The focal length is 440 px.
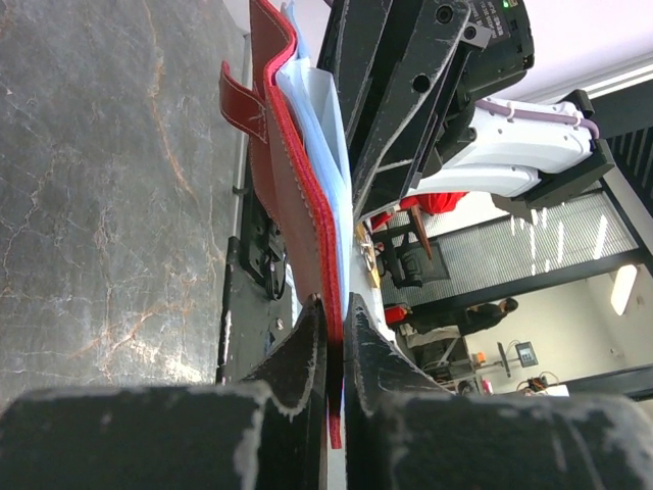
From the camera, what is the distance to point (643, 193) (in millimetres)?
4226

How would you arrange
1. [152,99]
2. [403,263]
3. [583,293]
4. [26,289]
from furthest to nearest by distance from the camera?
[583,293], [403,263], [152,99], [26,289]

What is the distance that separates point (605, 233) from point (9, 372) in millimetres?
5036

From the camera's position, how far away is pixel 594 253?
4235mm

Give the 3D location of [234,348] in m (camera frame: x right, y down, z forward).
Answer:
(-0.073, 0.082, 0.351)

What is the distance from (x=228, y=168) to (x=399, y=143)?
0.255 m

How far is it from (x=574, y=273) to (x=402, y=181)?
4654 mm

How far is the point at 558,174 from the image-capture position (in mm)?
480

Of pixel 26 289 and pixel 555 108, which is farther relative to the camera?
pixel 555 108

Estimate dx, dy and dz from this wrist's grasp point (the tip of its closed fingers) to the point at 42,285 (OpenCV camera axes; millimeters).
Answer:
(-136, 0, 60)

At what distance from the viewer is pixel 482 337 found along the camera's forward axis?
4205mm

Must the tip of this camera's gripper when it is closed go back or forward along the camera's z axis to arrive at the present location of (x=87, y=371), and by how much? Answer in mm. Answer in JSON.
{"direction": "forward", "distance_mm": 68}

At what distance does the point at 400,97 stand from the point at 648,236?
4860mm

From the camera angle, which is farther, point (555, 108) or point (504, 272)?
point (504, 272)

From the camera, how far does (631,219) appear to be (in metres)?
4.118

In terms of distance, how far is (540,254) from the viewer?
14.284ft

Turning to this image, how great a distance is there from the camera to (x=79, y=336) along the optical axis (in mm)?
219

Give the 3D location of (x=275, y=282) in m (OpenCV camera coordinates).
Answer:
(-0.049, 0.037, 0.436)

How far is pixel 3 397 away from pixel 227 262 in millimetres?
215

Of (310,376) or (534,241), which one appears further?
(534,241)

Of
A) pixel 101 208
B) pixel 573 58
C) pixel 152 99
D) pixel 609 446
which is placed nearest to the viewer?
pixel 609 446

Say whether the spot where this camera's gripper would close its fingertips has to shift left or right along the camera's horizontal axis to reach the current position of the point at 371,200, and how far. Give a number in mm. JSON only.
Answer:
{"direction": "right", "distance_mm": 19}

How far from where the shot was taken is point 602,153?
44.6 centimetres

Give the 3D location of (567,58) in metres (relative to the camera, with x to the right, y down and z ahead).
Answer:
(0.400, -0.308, 0.710)

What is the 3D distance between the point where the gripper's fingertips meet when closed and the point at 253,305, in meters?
0.264

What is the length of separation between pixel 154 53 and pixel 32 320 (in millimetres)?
252

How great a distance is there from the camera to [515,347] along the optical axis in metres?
4.108
